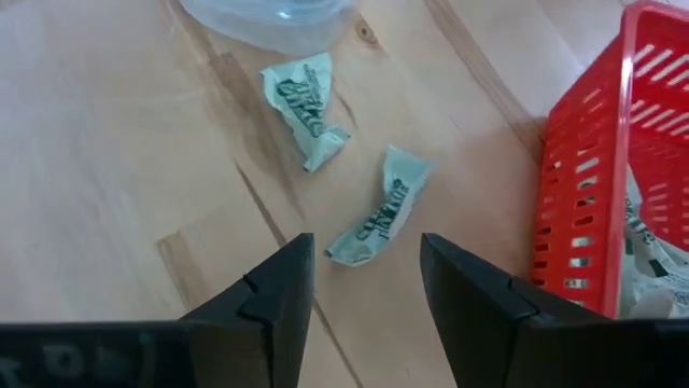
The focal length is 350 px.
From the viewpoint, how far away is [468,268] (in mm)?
83

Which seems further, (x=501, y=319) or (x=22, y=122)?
(x=22, y=122)

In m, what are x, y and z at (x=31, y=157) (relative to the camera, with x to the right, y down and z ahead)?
(-0.130, -0.014, 0.145)

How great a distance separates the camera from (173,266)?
0.464 ft

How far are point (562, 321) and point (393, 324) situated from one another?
0.300 feet

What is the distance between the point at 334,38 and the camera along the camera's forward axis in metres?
0.168

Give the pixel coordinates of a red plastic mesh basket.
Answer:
(592,162)

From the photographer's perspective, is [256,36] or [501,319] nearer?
[501,319]

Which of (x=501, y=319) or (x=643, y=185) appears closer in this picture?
(x=501, y=319)

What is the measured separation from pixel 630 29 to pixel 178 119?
0.173 metres

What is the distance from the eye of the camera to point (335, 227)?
15.0 centimetres

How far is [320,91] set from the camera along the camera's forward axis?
0.500ft

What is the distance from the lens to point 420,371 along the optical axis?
0.141 metres

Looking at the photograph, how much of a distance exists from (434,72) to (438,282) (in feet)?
0.363

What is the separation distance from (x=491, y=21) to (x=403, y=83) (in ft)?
0.199

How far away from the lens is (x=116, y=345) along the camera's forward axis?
0.116 ft

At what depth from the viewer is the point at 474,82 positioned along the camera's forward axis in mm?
170

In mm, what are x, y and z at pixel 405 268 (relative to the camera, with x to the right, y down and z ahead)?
(27, 33, 149)
